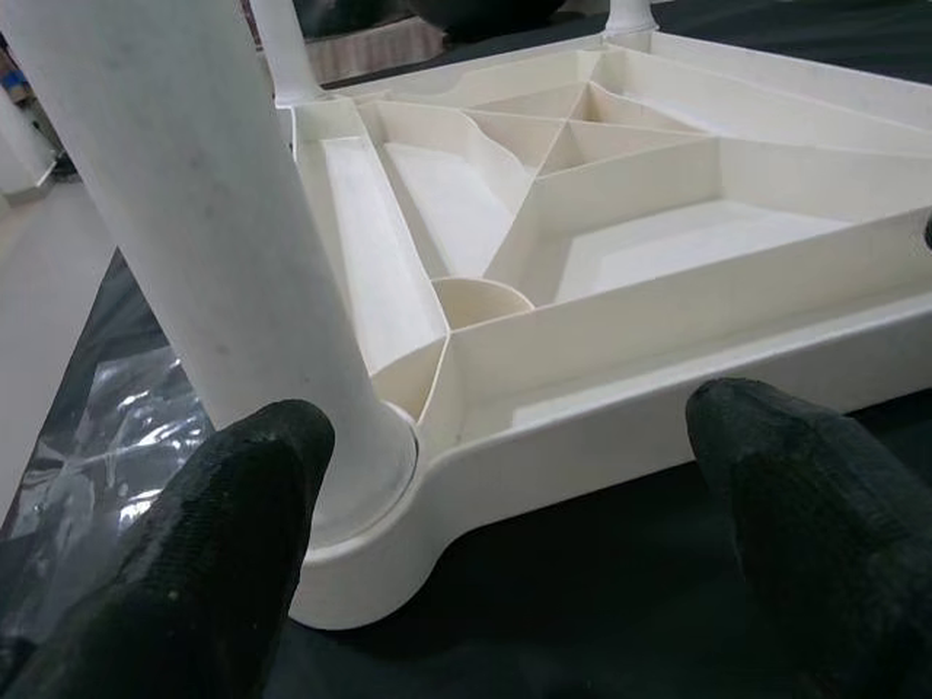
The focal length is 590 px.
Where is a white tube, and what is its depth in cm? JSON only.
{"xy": [150, 88], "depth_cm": 9.4}
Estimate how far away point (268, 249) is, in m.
0.111
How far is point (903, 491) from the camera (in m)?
0.063
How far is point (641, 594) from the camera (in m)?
0.149
